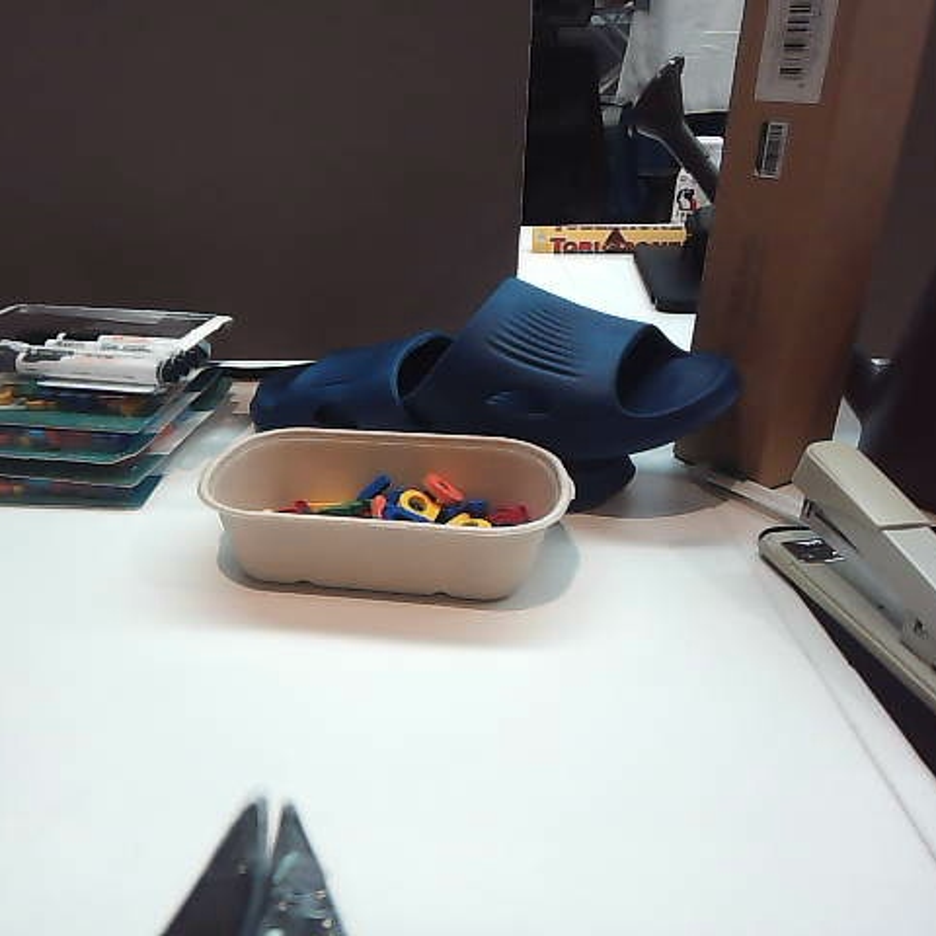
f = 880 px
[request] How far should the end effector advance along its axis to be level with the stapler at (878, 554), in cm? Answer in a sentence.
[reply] Moving straight along its axis, the tool tip reaches the level of the stapler at (878, 554) after 25.8cm.
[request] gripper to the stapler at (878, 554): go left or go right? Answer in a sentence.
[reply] Horizontally, the stapler at (878, 554) is offset from the gripper to the right.
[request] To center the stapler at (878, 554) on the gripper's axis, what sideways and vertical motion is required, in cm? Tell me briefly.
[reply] Move the gripper 23.6cm to the right and 15.8cm down.
